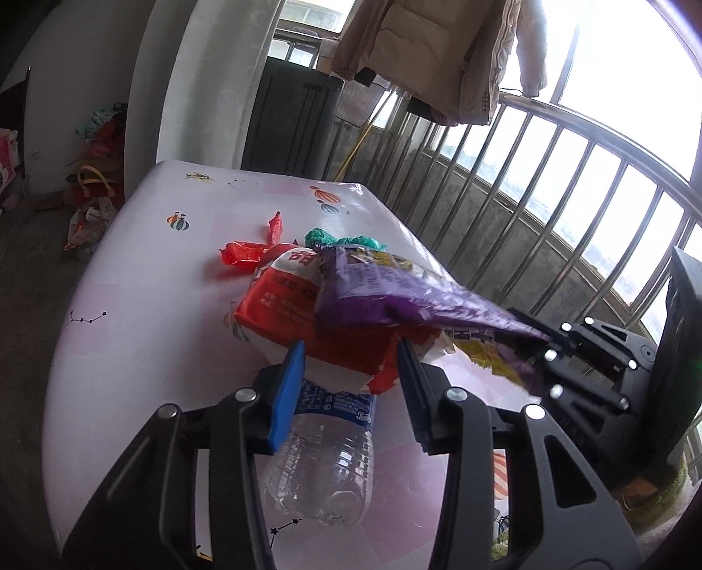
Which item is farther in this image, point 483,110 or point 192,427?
point 483,110

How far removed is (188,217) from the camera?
0.360 m

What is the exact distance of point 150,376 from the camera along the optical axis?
170 mm

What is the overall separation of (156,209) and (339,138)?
144.6 centimetres

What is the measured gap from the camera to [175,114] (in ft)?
1.856

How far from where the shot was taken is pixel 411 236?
572 mm

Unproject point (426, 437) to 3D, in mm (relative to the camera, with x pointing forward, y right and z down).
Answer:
(68, 22, 46)

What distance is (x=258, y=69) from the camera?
676mm

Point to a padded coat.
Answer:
[421, 52]

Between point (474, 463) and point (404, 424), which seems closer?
point (474, 463)

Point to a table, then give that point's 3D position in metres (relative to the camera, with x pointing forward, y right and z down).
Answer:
[175, 307], at (0.235, -0.182, 0.028)

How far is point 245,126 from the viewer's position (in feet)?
2.676

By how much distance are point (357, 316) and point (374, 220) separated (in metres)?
0.472

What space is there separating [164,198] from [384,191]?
152.4 cm

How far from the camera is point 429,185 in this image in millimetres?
1349

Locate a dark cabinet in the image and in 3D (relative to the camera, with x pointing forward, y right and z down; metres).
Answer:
[289,118], at (0.882, -0.240, -0.622)

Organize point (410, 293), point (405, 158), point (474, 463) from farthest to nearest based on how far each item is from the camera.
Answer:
point (405, 158) > point (410, 293) > point (474, 463)

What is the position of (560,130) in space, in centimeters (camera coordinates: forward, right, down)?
(63.7, 75.5, -54.3)

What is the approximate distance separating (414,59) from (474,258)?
2.790 ft

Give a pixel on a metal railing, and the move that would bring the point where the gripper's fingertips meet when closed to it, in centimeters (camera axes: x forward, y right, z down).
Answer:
(570, 175), offset (52.0, 75.7, -39.8)

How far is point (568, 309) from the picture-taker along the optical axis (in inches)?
29.35
